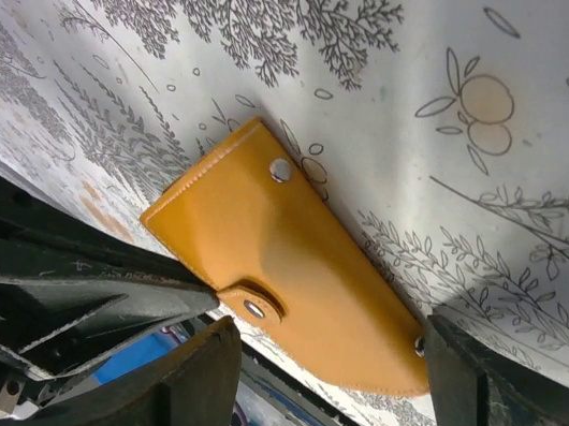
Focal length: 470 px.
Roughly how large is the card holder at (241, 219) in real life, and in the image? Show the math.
True size ≈ 10.7 cm
Edge pixels: (196, 165), (397, 395)
Apparent size = √((397 − 196)² + (395 − 165)²) = 305 px
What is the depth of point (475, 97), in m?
0.084
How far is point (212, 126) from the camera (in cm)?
15.5
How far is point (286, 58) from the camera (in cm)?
10.8
